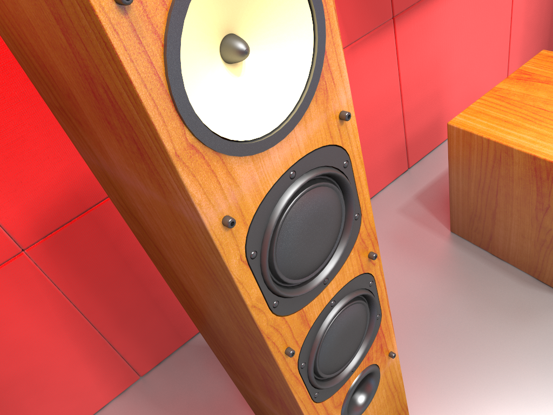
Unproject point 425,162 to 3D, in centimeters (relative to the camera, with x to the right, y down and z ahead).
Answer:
(48, -14, 154)

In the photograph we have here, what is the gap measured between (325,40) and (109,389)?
1.07m

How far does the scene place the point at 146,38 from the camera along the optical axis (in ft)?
1.00

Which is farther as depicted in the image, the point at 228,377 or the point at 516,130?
the point at 228,377

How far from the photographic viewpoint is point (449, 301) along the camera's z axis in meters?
1.16

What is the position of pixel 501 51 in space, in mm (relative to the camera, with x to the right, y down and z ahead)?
(732, -507, 1554)

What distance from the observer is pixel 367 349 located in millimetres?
708

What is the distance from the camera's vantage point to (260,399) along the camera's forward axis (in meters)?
0.79

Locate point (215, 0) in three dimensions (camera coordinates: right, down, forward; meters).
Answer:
(-0.04, -0.15, 0.34)

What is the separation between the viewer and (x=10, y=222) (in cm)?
86

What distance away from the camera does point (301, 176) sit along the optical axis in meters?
0.46

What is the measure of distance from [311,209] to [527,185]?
0.70m

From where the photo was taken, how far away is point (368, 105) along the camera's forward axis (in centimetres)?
129

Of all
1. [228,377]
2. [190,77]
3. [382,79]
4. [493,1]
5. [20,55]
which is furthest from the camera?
[493,1]

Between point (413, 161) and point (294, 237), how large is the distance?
3.77 ft

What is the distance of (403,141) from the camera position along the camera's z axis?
57.2 inches

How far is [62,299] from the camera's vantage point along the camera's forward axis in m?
0.99

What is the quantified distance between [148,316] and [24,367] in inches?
10.8

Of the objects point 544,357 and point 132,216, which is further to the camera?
point 544,357

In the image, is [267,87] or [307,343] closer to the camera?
[267,87]

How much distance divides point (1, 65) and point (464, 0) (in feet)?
3.85

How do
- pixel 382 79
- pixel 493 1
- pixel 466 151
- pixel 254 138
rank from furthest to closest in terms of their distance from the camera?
1. pixel 493 1
2. pixel 382 79
3. pixel 466 151
4. pixel 254 138

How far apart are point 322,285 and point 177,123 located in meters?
0.29
